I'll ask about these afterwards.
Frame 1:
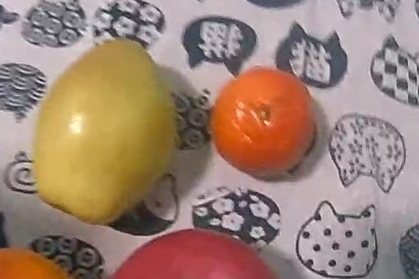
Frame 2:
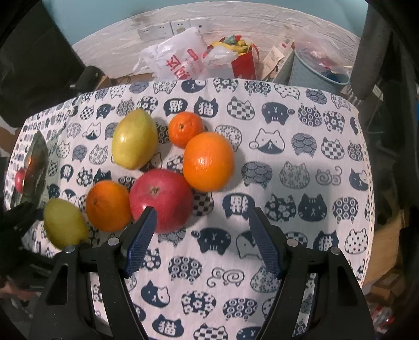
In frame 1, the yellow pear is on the left.
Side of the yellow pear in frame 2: left.
